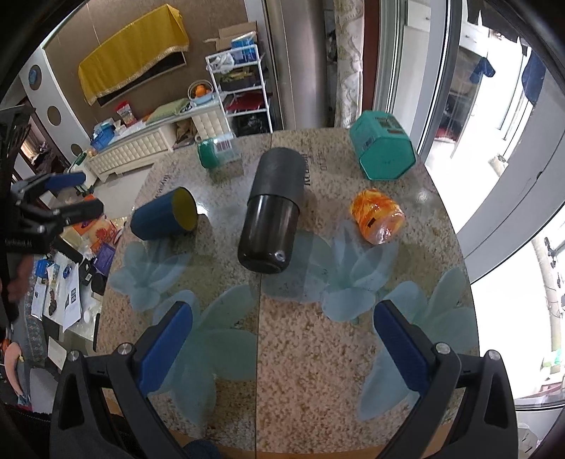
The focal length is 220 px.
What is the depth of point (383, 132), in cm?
28.1
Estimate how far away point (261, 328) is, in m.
0.262
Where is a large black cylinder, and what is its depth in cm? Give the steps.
Position in the image: (277, 190)
Opposite edges: (247, 205), (298, 215)
Apparent size = sqrt((298 - 247)^2 + (215 - 205)^2) = 52 px
Actual size ≈ 6.8 cm
Depth = focal length * actual size / apparent size = 220 * 6.8 / 52 = 28.8 cm
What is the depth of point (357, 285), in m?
0.275
